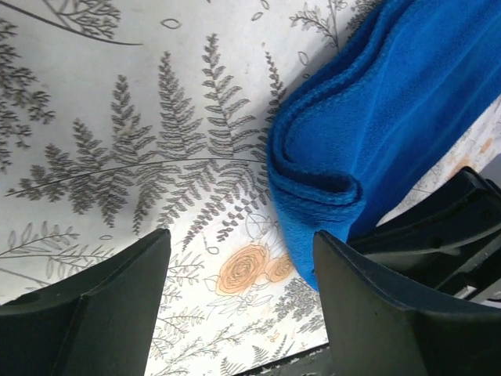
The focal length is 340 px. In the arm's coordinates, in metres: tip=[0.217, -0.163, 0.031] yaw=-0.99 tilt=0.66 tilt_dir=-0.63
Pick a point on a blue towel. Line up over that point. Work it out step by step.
Blue towel: pixel (375, 117)
Where the gripper would land: (208, 203)
Offset right in the image ≈ 0.106 m
Offset up in the image ≈ 0.021 m
Image right, in the arm's axes = (cos(yaw), sin(yaw)) = (cos(-0.99), sin(-0.99)) = (0.549, -0.836)
Image up, in the arm's axes = (-sin(yaw), cos(yaw)) = (0.836, 0.549)
Move = offset right × image right + offset up × image up = 0.106 × (0.549, -0.836) + 0.021 × (0.836, 0.549) = (0.076, -0.077) m
Target = tip + move = (0.217, -0.163) + (0.076, -0.077) = (0.293, -0.240) m
Length of the move = √(0.076² + (-0.077)²) = 0.108 m
Lined up already (within 0.02 m)? 0.108 ≥ 0.02, so no
